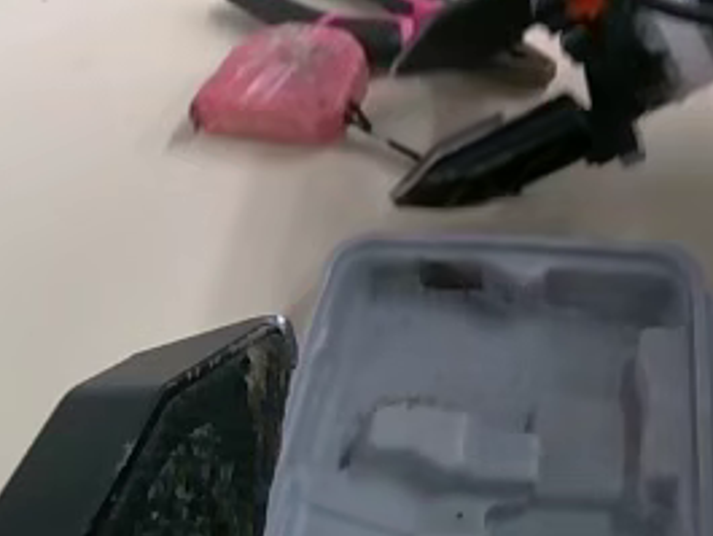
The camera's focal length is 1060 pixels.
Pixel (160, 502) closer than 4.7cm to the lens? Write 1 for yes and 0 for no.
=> 0
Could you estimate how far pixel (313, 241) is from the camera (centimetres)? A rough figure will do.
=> roughly 36cm
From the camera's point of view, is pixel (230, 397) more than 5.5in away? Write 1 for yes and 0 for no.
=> 0
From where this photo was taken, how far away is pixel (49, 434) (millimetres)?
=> roughly 75mm
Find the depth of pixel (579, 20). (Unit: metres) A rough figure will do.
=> roughly 0.30m
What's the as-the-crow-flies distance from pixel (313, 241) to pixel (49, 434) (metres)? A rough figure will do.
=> roughly 0.28m
